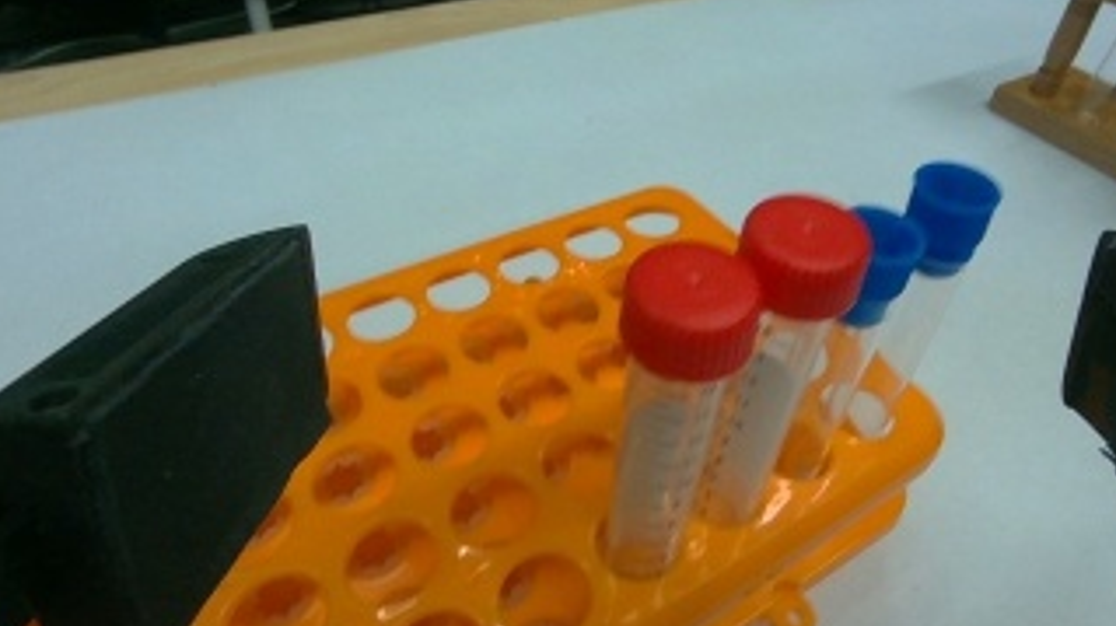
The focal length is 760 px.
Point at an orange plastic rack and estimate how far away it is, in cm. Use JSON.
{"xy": [425, 543], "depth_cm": 16.0}
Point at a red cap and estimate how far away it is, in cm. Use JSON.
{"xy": [690, 292], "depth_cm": 11.1}
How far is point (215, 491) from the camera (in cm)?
6.9
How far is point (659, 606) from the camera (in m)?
0.150
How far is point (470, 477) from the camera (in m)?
0.171
